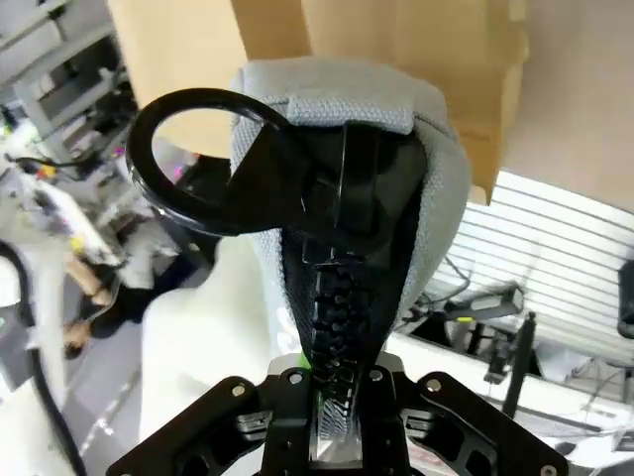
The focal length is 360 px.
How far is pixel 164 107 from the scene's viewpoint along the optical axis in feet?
0.268

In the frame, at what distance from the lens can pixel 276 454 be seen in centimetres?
8.9

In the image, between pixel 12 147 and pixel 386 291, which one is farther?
pixel 12 147

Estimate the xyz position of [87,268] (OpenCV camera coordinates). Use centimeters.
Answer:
(-146.0, 14.1, 197.7)

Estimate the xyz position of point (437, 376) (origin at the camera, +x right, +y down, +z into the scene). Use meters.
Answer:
(0.041, 0.045, 0.114)

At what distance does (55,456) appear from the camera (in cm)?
32.1

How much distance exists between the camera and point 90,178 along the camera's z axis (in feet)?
5.905

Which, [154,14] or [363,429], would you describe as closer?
[363,429]

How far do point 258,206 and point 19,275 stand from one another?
442 mm

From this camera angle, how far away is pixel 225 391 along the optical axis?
11.0cm

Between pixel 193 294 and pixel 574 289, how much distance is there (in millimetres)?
617

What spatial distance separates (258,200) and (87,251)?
2.415m

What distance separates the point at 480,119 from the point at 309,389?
10.31 inches

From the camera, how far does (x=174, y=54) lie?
26.4 centimetres

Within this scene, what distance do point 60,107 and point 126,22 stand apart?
161.1 centimetres

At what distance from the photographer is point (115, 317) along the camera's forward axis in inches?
87.95

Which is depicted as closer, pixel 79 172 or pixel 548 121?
pixel 548 121

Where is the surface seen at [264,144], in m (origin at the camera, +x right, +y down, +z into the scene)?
(-0.014, -0.027, 0.092)

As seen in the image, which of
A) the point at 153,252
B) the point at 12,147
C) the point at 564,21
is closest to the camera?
the point at 564,21

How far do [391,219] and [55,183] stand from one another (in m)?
2.088

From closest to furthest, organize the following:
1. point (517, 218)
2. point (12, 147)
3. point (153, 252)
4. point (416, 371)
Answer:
point (517, 218)
point (416, 371)
point (12, 147)
point (153, 252)

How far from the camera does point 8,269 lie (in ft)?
1.071

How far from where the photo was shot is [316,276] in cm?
9.7
